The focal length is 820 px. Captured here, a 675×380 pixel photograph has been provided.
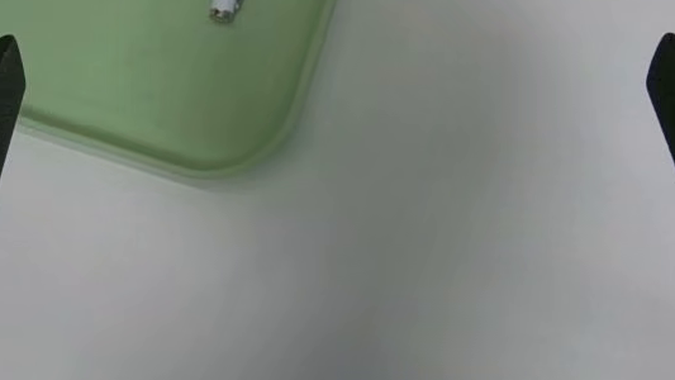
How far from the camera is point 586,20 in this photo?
0.287m

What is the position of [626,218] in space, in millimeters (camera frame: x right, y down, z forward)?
(92, 8, 277)

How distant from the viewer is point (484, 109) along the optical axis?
0.290 meters

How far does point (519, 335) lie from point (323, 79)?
0.362 feet

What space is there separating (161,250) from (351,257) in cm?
7.1

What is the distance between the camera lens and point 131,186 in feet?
1.020

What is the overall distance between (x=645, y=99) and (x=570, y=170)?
0.111 ft

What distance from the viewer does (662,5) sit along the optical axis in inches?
11.14

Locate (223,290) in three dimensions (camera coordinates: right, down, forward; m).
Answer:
(-0.042, 0.036, 0.299)

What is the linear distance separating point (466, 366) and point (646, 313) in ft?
0.192

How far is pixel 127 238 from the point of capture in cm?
30.9

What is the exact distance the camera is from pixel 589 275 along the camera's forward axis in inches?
10.93

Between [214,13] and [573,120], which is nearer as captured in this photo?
[573,120]

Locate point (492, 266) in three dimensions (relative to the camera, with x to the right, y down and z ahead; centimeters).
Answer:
(5.0, 2.5, 28.3)

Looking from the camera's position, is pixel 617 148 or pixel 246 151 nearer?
pixel 617 148

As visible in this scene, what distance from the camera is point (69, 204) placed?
315 mm

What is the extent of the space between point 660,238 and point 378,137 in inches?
3.81

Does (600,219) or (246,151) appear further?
(246,151)

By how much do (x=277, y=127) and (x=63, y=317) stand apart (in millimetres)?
109

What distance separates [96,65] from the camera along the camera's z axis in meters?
0.318

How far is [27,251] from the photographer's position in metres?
0.316
